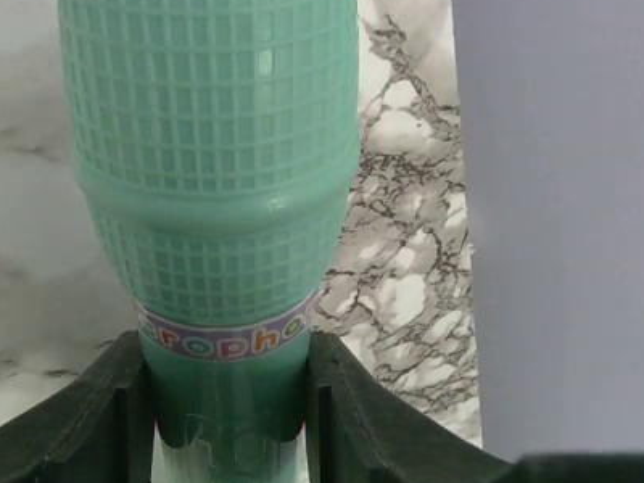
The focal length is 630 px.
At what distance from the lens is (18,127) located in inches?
5.75

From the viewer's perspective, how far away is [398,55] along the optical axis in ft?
0.766

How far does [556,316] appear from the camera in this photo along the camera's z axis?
313 mm

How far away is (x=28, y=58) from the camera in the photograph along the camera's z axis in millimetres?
145

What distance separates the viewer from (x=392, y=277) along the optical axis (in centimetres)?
25.4

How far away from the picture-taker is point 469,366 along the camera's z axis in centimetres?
30.7

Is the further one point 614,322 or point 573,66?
point 614,322

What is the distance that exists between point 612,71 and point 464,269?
97 millimetres

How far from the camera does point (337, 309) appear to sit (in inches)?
9.27

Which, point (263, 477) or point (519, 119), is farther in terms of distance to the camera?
point (519, 119)

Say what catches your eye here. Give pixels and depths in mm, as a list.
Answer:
- green mic [211, 115]: 77 mm

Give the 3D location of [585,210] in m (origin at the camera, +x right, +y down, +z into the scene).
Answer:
(0.112, -0.013, 0.283)

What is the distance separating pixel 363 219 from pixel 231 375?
0.133m

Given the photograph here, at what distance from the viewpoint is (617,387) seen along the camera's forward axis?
0.306 meters

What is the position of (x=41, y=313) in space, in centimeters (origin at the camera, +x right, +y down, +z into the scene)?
(-7.3, 1.9, 15.7)

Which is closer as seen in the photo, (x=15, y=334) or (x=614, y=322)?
(x=15, y=334)

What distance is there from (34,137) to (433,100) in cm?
15.5

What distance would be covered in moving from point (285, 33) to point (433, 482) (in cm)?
5.2
